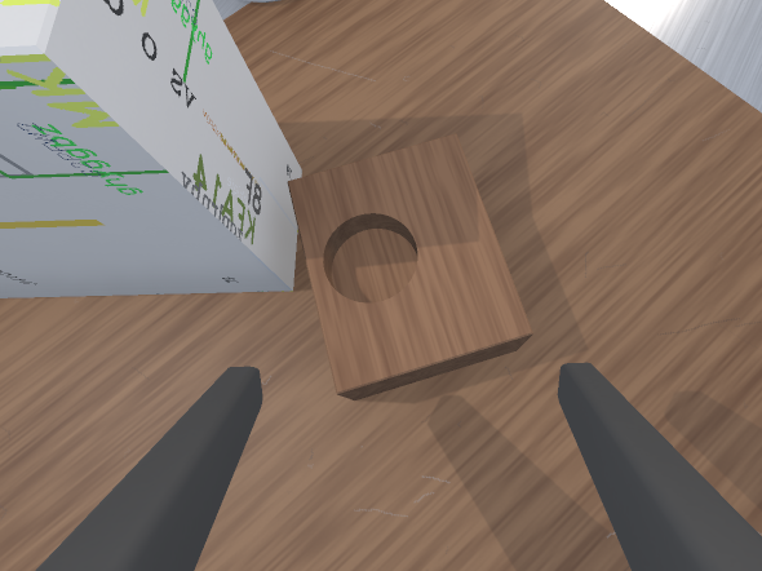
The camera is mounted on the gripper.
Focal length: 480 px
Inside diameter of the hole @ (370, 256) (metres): 0.030
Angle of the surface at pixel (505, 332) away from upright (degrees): 89
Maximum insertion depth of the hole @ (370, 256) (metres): 0.013
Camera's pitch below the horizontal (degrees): 72
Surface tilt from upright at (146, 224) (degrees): 0
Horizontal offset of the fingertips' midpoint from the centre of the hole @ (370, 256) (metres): 0.044
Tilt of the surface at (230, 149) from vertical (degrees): 0
